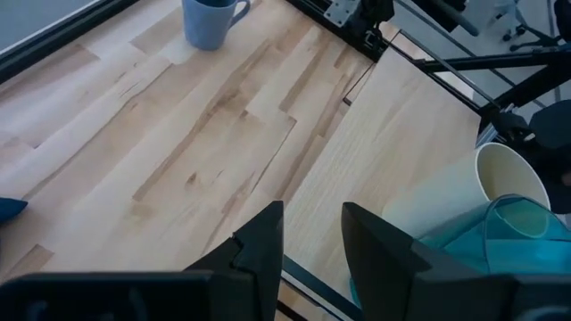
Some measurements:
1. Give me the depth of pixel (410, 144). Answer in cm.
39.4 cm
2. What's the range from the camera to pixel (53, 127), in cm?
38.5 cm
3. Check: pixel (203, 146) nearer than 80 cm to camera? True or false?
True
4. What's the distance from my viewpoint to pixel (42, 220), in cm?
34.0 cm
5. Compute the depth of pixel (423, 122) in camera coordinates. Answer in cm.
42.3 cm
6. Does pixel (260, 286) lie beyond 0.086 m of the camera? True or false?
False
